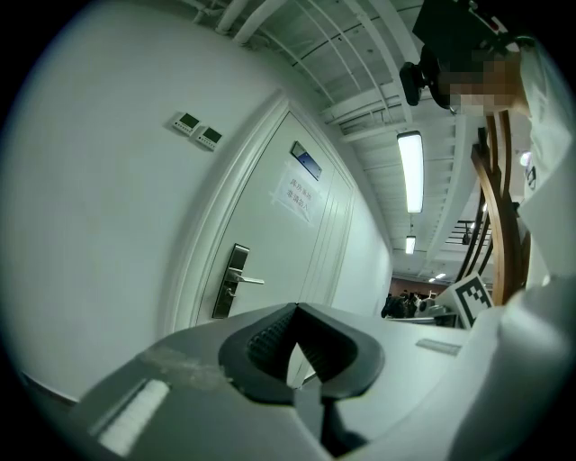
[request] What is the direct line distance between the point at 254,275 and the point at 371,197?
A) 177 centimeters
B) 265 centimeters
C) 396 centimeters
[reply] A
[request] What is the direct line distance between the point at 382,140 and the point at 409,230?
A) 90 centimeters
B) 195 centimeters
[reply] B
[request] What is the direct line distance between the point at 392,305 and the point at 354,307?
A) 154 centimeters
B) 91 centimeters
[reply] A
[request] Estimate depth: the point at 354,307.
A) 144 centimeters
B) 34 centimeters
C) 70 centimeters
[reply] A
[request] is the camera less than 20 centimeters away from the point at 216,275
A) Yes
B) No
[reply] B
[request] what depth is the point at 392,305 at
A) 213 centimeters
B) 410 centimeters
[reply] A
[request] How far is the point at 409,230 from where the picture was taken?
A) 148 centimeters
B) 212 centimeters
[reply] B
[request] Which is at less depth: the point at 382,140 or the point at 254,275?
A) the point at 254,275
B) the point at 382,140
[reply] A
